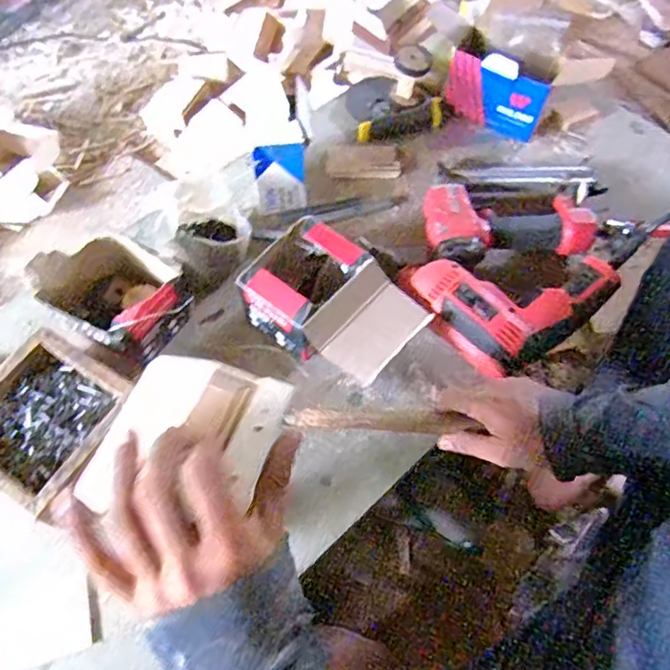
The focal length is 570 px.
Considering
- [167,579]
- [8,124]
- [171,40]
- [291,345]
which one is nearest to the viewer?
[167,579]

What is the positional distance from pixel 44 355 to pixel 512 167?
1.998ft

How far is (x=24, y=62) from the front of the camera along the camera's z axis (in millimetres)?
1322

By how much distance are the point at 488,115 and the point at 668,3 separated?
75.5 centimetres

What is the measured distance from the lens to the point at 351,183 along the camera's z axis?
757 mm

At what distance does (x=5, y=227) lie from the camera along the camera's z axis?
1.018m

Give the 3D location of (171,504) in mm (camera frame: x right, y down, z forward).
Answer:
(-84, 87, 289)

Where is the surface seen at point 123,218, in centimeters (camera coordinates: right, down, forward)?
(-39.0, -21.5, 104.0)

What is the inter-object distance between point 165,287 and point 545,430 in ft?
1.294

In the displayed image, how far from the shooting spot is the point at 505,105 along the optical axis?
0.758m

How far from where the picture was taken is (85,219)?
3.389ft

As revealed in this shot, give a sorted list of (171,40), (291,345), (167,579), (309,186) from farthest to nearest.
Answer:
(171,40), (309,186), (291,345), (167,579)

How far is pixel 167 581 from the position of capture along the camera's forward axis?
11.09 inches

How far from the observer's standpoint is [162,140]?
3.709 ft

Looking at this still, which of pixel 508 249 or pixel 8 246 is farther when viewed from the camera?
pixel 8 246

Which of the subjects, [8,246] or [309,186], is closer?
[309,186]

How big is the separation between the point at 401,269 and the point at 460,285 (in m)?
0.070

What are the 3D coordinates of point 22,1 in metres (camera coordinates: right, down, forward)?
(-0.764, -0.816, 1.387)

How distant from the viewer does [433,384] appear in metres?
0.624

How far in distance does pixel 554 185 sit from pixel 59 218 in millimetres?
839

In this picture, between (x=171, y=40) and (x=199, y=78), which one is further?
(x=171, y=40)

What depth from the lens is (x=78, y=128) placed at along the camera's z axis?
120.1 centimetres

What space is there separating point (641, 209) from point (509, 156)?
18.2cm
